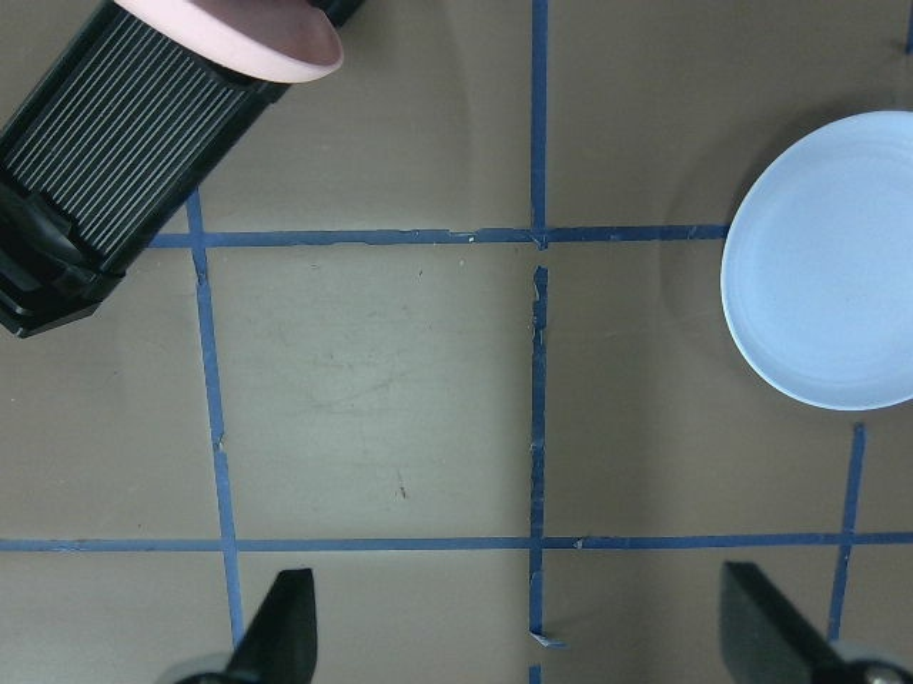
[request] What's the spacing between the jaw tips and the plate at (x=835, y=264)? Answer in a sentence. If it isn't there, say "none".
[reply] The gap is 40.7 cm.
